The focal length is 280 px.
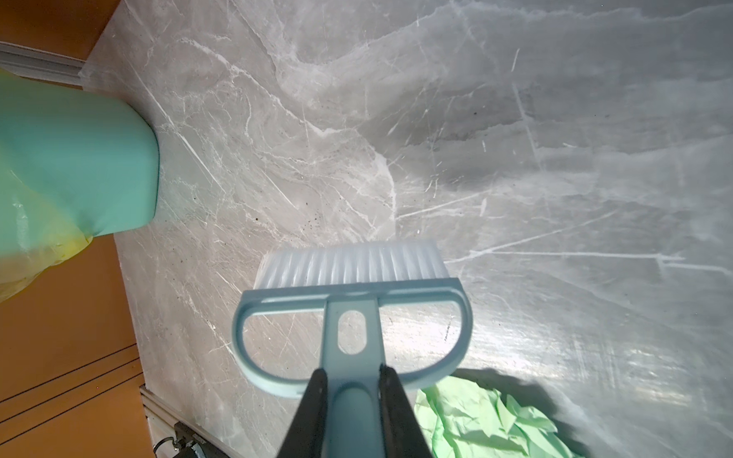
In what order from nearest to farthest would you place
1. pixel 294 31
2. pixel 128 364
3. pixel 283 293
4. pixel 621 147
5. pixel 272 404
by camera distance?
pixel 283 293, pixel 621 147, pixel 294 31, pixel 272 404, pixel 128 364

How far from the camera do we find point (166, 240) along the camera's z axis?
0.470 m

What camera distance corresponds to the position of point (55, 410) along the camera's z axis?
572 millimetres

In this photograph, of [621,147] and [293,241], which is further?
[293,241]

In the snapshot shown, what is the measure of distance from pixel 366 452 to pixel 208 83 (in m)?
0.399

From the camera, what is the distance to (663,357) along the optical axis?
15.6 centimetres

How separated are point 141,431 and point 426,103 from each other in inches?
38.55

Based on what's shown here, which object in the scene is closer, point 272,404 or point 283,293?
point 283,293

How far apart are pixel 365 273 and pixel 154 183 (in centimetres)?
48.5

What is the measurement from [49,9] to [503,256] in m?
0.797

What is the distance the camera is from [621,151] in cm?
15.1

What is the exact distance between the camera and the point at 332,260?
0.132m

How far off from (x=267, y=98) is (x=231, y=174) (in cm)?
10.6

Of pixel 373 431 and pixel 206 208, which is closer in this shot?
pixel 373 431

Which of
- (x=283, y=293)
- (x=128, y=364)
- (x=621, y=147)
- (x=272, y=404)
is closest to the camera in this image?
(x=283, y=293)

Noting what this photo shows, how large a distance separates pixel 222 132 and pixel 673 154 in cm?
38.5

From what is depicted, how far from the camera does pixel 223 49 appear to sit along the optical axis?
0.309 m

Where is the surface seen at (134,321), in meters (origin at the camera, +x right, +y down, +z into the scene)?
(-0.545, 0.203, 0.635)

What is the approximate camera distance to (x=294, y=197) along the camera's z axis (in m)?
0.285

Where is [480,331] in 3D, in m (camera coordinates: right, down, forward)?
(0.081, 0.068, 0.205)

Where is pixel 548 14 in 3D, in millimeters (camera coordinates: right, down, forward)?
(100, -110, 157)

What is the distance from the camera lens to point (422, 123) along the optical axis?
7.98 inches

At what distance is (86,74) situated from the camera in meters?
0.567
